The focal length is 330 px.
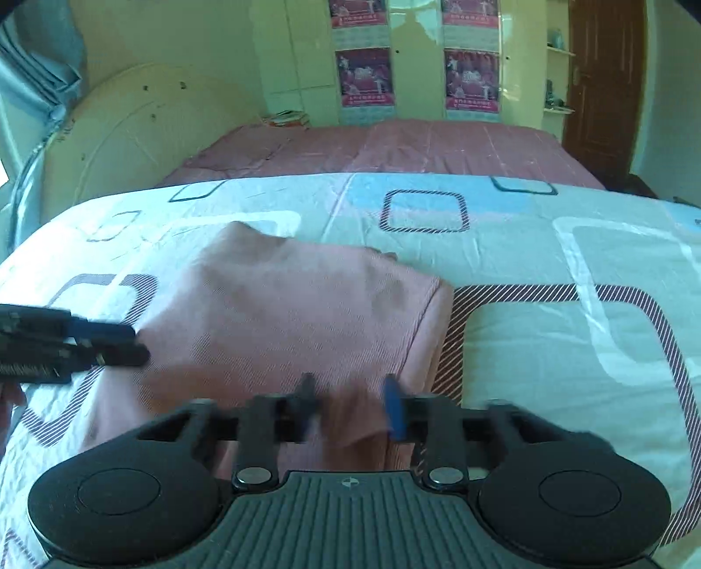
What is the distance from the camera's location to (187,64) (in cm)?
127.5

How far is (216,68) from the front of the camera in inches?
59.95

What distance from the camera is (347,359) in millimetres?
217

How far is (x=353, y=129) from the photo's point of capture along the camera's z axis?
1694mm

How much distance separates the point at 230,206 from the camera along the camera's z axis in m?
0.471

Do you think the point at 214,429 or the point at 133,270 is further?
the point at 133,270

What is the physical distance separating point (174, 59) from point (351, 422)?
6.304ft

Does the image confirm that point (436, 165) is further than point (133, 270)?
Yes

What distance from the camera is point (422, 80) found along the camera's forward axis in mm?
1861

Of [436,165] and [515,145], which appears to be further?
[515,145]

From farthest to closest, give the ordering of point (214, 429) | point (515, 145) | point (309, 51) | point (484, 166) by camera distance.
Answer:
1. point (309, 51)
2. point (515, 145)
3. point (484, 166)
4. point (214, 429)

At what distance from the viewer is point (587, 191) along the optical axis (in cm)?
40.2

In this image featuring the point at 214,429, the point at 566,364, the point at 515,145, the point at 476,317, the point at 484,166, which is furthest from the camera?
the point at 515,145

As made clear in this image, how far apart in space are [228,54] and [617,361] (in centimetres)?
243.0

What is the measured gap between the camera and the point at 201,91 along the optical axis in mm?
1453

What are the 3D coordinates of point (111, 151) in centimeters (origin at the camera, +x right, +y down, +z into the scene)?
(-100.8, -64.1, 100.0)

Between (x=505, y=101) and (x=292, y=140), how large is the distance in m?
1.507

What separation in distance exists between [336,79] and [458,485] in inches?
100.30

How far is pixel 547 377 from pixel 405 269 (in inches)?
5.79

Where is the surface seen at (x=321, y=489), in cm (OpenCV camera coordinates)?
(-0.5, 3.5, 5.4)

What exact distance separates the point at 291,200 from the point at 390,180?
5.85 inches

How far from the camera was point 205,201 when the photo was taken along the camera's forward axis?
0.503 meters

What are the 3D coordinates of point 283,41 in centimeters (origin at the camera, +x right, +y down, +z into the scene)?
(-49.1, -192.1, 180.7)
